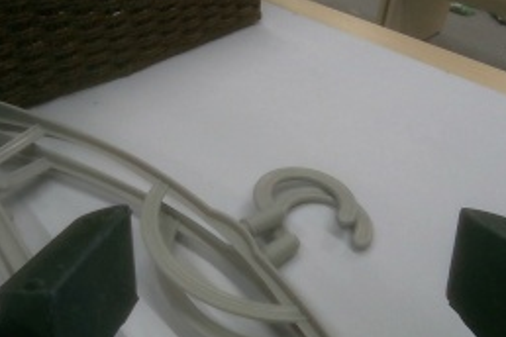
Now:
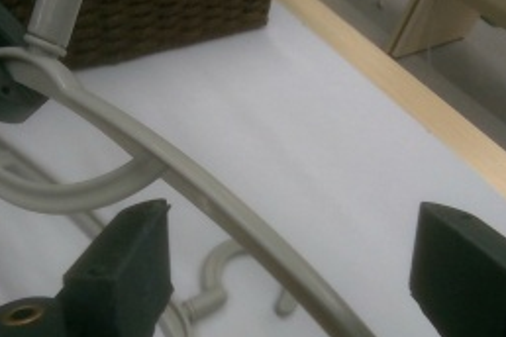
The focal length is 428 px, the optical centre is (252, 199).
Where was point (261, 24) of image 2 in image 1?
[256, 19]
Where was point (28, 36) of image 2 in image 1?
moved
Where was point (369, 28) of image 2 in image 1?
hidden
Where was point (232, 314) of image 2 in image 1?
[308, 260]
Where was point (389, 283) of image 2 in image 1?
[459, 204]
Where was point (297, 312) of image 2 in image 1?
[374, 246]
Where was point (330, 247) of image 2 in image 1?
[387, 184]
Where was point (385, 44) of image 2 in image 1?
hidden
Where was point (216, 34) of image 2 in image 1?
[216, 33]
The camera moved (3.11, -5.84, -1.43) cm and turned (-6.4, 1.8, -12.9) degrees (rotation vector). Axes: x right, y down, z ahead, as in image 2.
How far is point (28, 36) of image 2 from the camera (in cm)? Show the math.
In image 1: it moved, so can't triangulate
Depth ≈ 13.8 cm
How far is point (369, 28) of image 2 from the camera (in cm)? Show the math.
In image 1: hidden, so can't triangulate
Depth ≈ 195.7 cm
